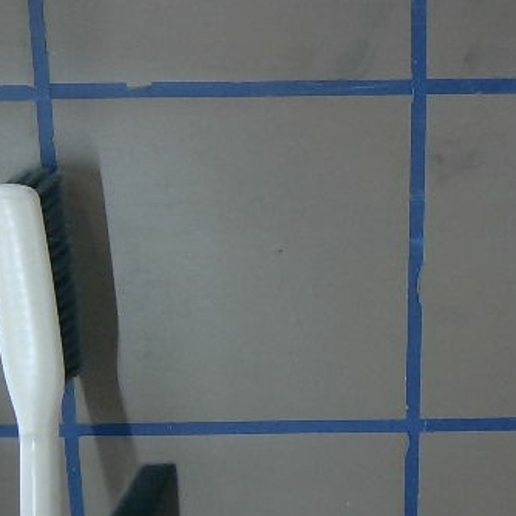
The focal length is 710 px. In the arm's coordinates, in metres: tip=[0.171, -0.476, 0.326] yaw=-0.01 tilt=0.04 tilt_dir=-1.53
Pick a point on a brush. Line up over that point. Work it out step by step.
Brush: at (22, 220)
Where the gripper would land: (358, 237)
Gap right in the picture ≈ -0.200 m
Gap up in the picture ≈ 0.023 m
Picture right, in the arm's axes = (cos(yaw), sin(yaw)) = (cos(-0.01), sin(-0.01)) = (1.000, -0.010)
Picture up, in the arm's axes = (-sin(yaw), cos(yaw)) = (0.010, 1.000)
Move = gap right × picture right + gap up × picture up = -0.200 × (1.000, -0.010) + 0.023 × (0.010, 1.000) = (-0.200, 0.025) m
Goal = tip + move = (0.171, -0.476) + (-0.200, 0.025) = (-0.029, -0.451) m
Length of the move = √((-0.200)² + 0.025²) = 0.202 m
Already lined up (within 0.02 m)? 0.202 ≥ 0.02, so no
